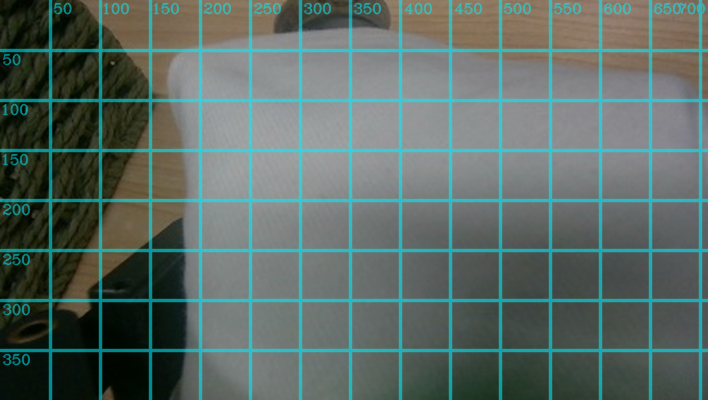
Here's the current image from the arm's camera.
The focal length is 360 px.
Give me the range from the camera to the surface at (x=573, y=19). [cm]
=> 15
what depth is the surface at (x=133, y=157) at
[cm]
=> 14
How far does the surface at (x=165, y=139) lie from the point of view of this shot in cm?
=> 14
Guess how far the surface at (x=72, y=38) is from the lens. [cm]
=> 11
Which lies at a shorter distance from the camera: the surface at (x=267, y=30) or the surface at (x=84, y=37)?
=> surface at (x=84, y=37)
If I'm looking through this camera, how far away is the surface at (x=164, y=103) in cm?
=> 14
